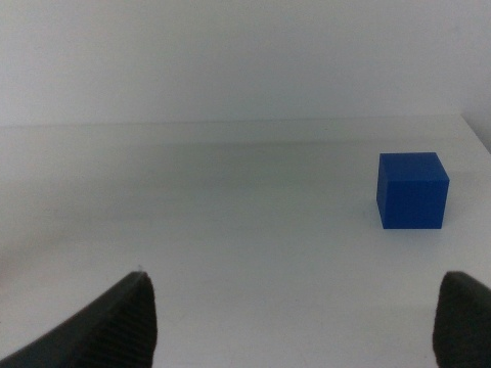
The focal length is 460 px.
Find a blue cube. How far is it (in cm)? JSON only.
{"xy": [412, 178], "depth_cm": 39.0}
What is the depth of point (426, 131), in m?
0.596
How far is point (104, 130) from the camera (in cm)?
62.9
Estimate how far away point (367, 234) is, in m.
0.416
